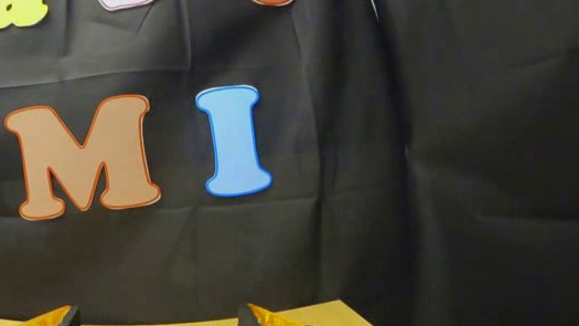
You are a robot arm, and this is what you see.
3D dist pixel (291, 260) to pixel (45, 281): 596 millimeters
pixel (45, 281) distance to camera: 667 millimeters
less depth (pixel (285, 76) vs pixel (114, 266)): pixel (114, 266)
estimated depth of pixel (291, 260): 842 millimeters
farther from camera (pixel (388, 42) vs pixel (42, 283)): pixel (388, 42)
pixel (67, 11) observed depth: 780 millimeters
